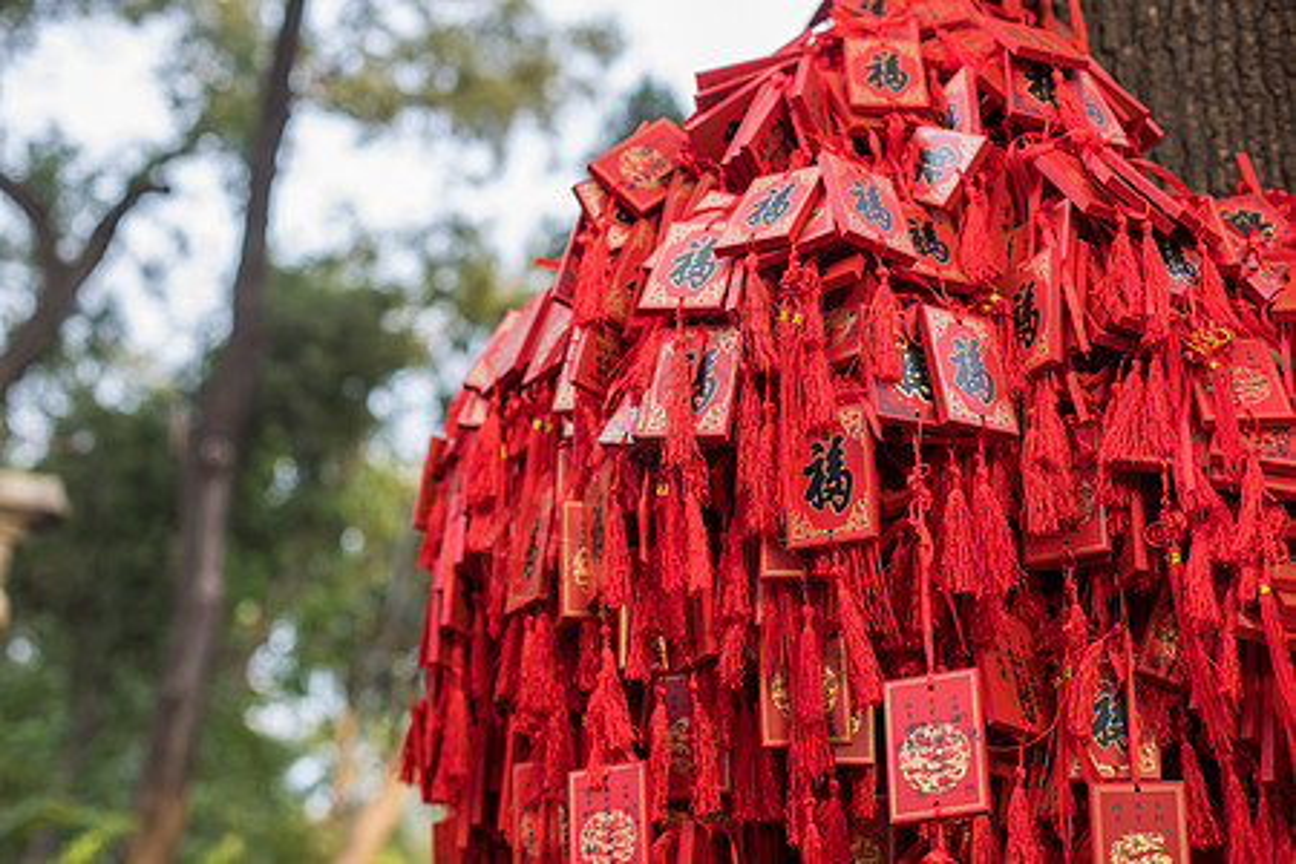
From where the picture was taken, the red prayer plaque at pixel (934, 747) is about 110 cm away.
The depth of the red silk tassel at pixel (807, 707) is 112 cm.
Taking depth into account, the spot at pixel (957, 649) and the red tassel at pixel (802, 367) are 18 cm apart.
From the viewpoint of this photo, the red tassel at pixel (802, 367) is 116 cm away.
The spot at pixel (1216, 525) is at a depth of 115 cm.
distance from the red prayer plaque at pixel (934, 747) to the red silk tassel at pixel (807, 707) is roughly 7 cm
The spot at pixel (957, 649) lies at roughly 116 cm from the camera.
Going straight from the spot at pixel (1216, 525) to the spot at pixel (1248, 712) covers 11 cm.
